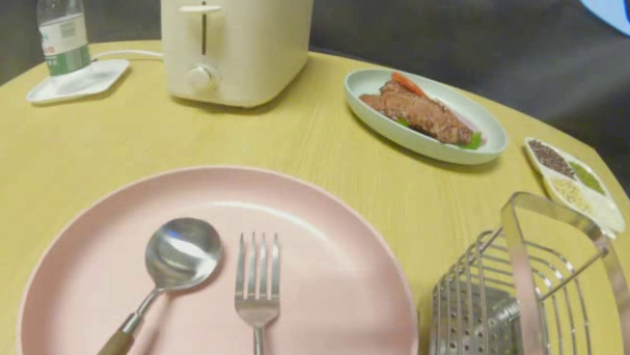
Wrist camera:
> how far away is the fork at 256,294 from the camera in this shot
Approximately 17.5 cm
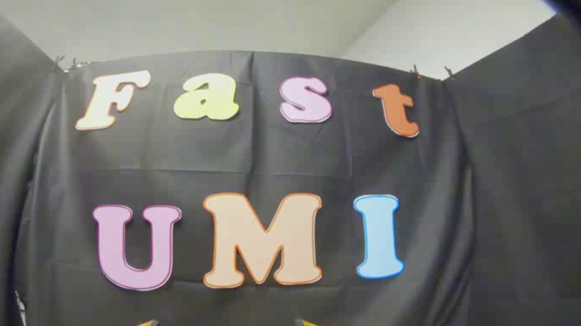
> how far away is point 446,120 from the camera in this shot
Approximately 108.6 cm
